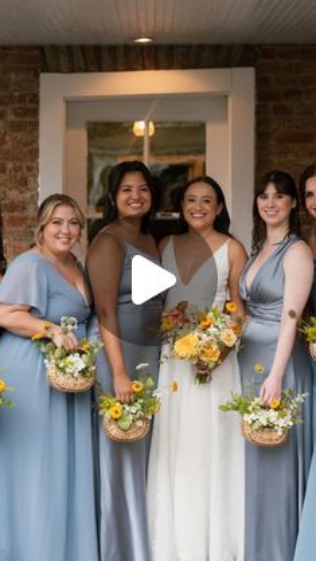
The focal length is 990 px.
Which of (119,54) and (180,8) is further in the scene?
(119,54)

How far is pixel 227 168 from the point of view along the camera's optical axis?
575cm

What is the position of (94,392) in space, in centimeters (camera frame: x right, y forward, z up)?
(-26, 410, -47)

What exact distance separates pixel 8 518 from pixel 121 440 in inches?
21.8

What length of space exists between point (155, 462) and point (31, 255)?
1.03 metres

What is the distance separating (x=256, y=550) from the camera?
4126 millimetres

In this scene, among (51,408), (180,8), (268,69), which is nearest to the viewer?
(51,408)

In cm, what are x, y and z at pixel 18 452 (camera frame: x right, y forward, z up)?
(-56, 393, -69)

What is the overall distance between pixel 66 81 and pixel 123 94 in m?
0.34

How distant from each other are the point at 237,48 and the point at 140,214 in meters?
1.95

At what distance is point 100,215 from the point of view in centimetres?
595

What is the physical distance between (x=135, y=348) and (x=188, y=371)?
0.81 ft

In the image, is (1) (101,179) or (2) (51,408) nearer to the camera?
(2) (51,408)

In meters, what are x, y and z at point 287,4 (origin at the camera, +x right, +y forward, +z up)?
(0.63, 4.80, 1.34)

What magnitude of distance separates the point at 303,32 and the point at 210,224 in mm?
1753

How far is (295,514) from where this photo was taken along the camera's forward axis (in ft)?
13.6

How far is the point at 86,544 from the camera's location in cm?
402

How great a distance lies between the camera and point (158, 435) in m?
4.18

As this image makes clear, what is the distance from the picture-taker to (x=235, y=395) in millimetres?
3954

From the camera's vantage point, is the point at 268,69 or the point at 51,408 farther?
the point at 268,69

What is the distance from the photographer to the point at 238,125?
564cm

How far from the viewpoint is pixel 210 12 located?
4.95 meters

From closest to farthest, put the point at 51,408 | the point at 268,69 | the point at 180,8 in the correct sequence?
the point at 51,408 → the point at 180,8 → the point at 268,69
